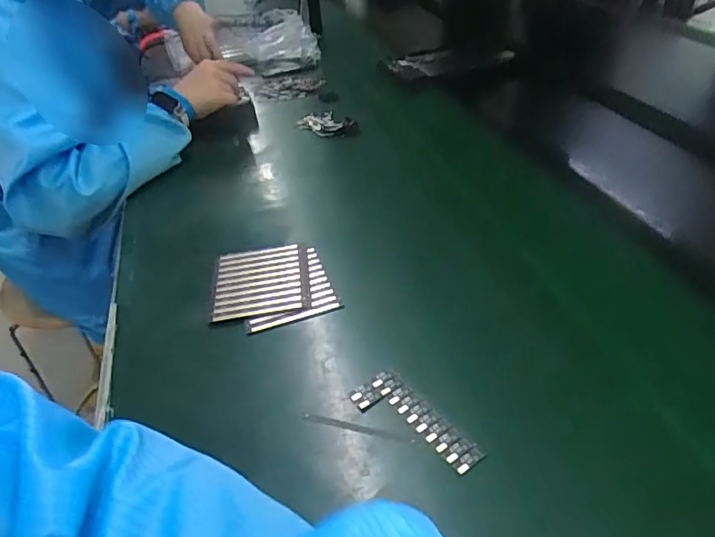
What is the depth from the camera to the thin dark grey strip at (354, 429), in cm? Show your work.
Opposite edges: (303, 415), (420, 443)
Actual size parallel to the image plane ~ 8.5 cm
Size in the image = sqrt((420 - 303)**2 + (443 - 415)**2) = 120 px
Focal length ~ 530 px
Depth = focal length * actual size / size in the image = 530 * 8.5 / 120 = 37.5 cm
